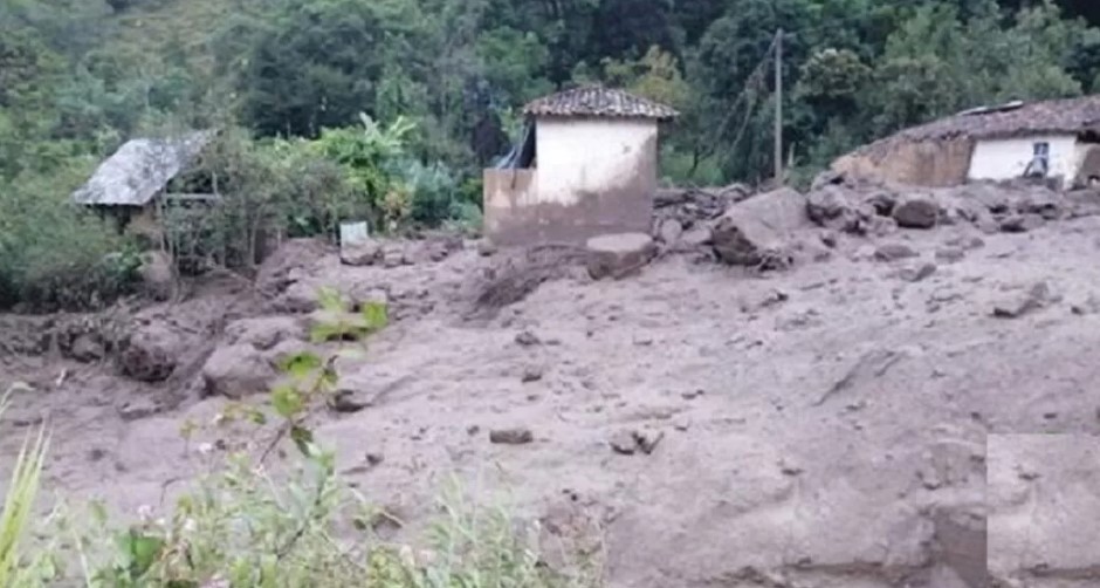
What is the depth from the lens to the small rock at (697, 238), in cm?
1068.8
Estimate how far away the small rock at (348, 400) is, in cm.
902.3
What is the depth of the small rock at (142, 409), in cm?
1070.3
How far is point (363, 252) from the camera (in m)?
12.031
